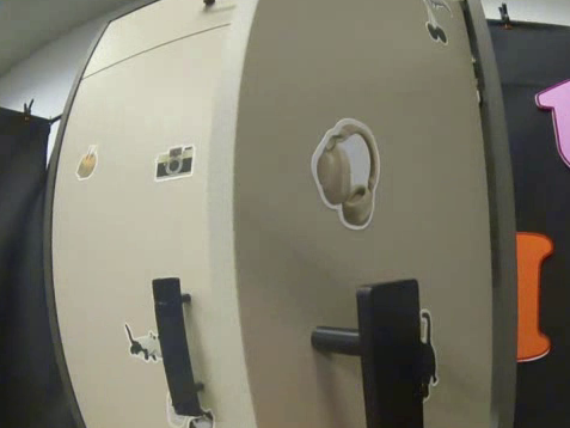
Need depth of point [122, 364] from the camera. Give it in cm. 19.9 cm
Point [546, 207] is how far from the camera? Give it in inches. 19.2 in
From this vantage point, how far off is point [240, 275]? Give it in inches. 4.1 in
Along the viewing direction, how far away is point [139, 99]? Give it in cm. 21.7 cm
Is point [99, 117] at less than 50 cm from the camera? yes
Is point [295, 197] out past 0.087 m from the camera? yes
